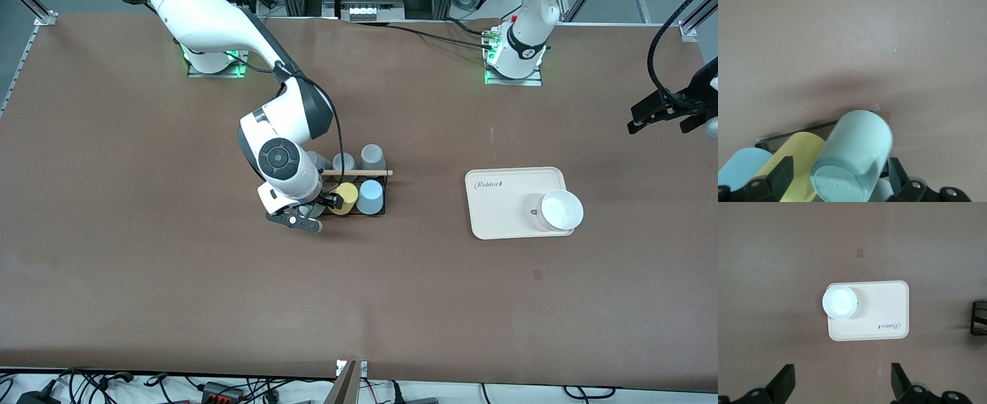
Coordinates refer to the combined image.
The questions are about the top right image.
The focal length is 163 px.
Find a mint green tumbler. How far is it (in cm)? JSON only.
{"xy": [853, 155], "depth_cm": 14.0}
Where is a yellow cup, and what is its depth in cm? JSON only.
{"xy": [797, 155], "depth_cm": 17.2}
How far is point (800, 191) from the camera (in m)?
0.152
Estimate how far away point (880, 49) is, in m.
0.261
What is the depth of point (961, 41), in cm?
25.6
